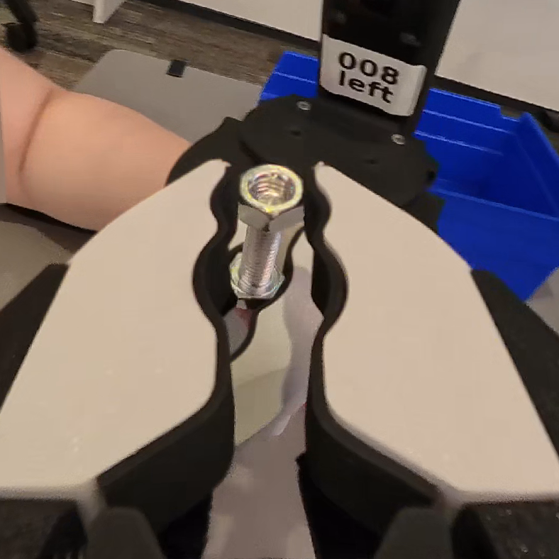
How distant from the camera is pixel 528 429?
7.2cm

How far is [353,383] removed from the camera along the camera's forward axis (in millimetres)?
77

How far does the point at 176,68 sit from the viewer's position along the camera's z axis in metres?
0.709

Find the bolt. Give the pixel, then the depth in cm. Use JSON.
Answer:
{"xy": [259, 242], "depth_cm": 15.2}

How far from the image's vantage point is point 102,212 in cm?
39.9

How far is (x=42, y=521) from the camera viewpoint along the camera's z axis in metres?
0.062

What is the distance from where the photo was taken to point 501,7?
2.656 metres

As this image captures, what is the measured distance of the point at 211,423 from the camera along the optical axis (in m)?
0.072
